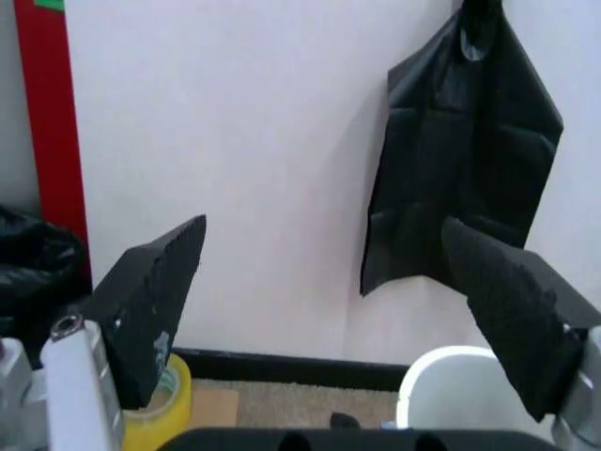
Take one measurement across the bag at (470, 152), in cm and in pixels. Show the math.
True size ≈ 26.1 cm
Endpoints: (385, 140), (551, 165)
Size in the image = √((551 - 385)² + (165 - 140)²) = 168 px
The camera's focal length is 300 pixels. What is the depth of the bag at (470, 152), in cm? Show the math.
Depth = focal length × true size / size in the image = 300 × 26.1 / 168 = 46.6 cm
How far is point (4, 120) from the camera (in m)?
0.63
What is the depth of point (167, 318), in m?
0.09
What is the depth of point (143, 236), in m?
0.53
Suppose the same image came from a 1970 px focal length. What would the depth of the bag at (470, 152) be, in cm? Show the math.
Depth = focal length × true size / size in the image = 1970 × 26.1 / 168 = 306.1 cm
